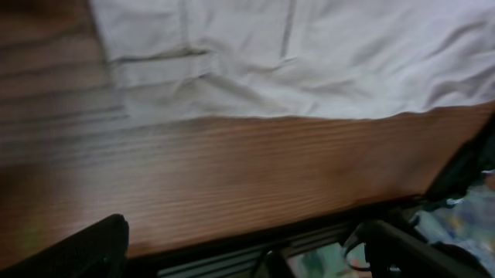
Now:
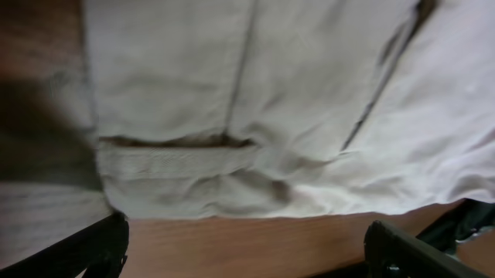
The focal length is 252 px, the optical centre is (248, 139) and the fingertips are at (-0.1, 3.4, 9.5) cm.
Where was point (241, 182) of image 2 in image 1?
[211, 84]
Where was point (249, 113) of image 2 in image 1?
[196, 29]
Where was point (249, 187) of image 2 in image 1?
[218, 89]
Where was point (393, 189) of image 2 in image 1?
[346, 90]
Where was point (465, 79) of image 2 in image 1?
out of view
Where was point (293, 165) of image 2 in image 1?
[245, 70]
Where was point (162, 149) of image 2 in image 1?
[149, 61]
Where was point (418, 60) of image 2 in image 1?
out of view
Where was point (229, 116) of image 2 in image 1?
[186, 33]
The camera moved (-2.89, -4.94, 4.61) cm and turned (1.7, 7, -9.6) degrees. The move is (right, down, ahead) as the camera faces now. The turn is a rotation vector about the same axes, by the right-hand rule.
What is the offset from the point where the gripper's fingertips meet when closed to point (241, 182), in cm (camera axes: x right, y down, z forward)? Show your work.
Match in image 1: (211, 84)
Lens distortion: small
Without the rotation = (211, 84) rotated by (-1.7, -7, 9.6) degrees = (189, 82)
Shift in y = 82 − 182 = -100 px
Pixels from centre = 82 − 139 = -57 px
Depth = (focal length × move down − pixels from centre × move ahead) ÷ shift = (252 × (-4.94) − (-57) × 4.61) ÷ (-100) = (-1244.88 − (-262.77)) ÷ (-100) = -982.11 ÷ (-100) = 9.8 cm
Right of the camera = (x − centre x) × depth ÷ focal length = (241 − 248) × 9.8 ÷ 252 = -0.3 cm
Down from the camera = (y − centre y) × depth ÷ focal length = (182 − 139) × 9.8 ÷ 252 = 1.7 cm
From the fingertips = (right, down, depth) − fingertips = (-0.3, 1.7, 9.8) − (-0.1, 3.4, 9.5) = (-0.2, -1.7, 0.3) cm
Would closing now pinch that exact spot? maybe
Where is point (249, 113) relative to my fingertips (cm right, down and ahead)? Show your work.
Match in image 1: (196, 29)
Lens distortion: small
Without the rotation = (196, 29) rotated by (-1.7, -7, 9.6) degrees = (183, 25)
Shift in y = 25 − 113 = -88 px
Pixels from centre = 25 − 139 = -114 px
Depth = (focal length × move down − pixels from centre × move ahead) ÷ shift = (252 × (-4.94) − (-114) × 4.61) ÷ (-88) = (-1244.88 − (-525.54)) ÷ (-88) = -719.34 ÷ (-88) = 8.2 cm
Right of the camera = (x − centre x) × depth ÷ focal length = (249 − 248) × 8.2 ÷ 252 = 0.0 cm
Down from the camera = (y − centre y) × depth ÷ focal length = (113 − 139) × 8.2 ÷ 252 = -0.8 cm
From the fingertips = (right, down, depth) − fingertips = (0.0, -0.8, 8.2) − (-0.1, 3.4, 9.5) = (0.1, -4.2, -1.3) cm
Would closing now pinch that exact spot? no
